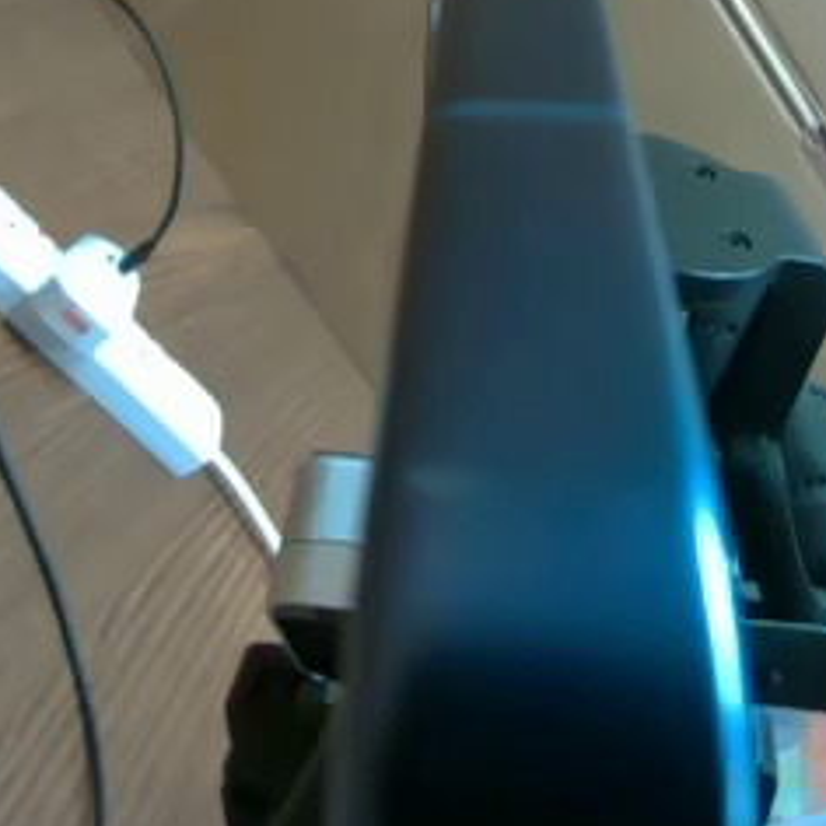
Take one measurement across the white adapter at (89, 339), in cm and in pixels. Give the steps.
True span ~ 6.4 cm
Edges: (61, 370), (137, 288)
Apparent span = sqrt((137 - 61)**2 + (370 - 288)**2) = 112 px
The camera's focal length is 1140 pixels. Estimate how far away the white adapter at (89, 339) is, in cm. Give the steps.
Distance from the camera = focal length * true span / apparent span = 1140 * 6.4 / 112 = 65.1 cm
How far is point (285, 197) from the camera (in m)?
1.00
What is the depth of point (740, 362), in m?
0.25
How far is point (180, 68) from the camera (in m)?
0.99
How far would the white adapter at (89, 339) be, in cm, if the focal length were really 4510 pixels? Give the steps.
Distance from the camera = focal length * true span / apparent span = 4510 * 6.4 / 112 = 257.7 cm
